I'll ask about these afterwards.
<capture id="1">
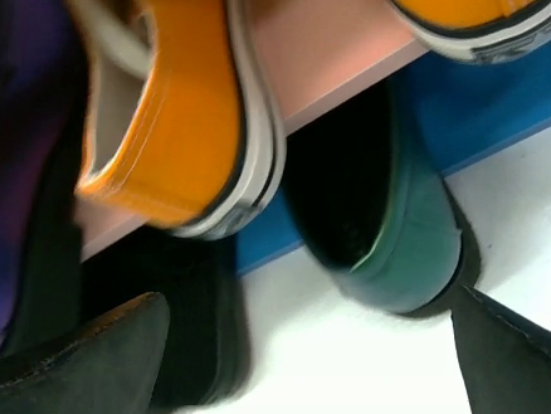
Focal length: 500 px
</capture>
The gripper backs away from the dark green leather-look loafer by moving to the left.
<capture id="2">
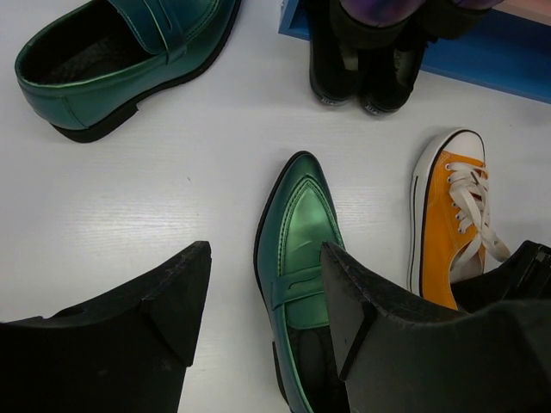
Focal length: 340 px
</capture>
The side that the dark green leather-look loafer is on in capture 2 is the left.
